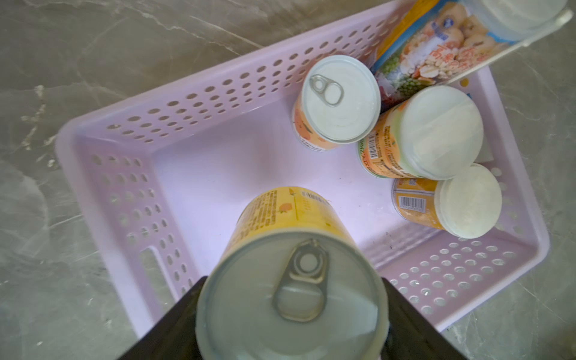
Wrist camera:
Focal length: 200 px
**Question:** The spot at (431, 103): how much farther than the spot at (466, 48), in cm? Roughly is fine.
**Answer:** Approximately 4 cm.

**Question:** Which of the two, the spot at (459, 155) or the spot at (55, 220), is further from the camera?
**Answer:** The spot at (55, 220).

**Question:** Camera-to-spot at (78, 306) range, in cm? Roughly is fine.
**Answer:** Approximately 20 cm.

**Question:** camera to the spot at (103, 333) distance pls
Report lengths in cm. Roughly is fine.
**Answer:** Approximately 20 cm.

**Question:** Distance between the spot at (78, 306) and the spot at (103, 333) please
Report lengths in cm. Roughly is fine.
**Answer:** Approximately 3 cm.

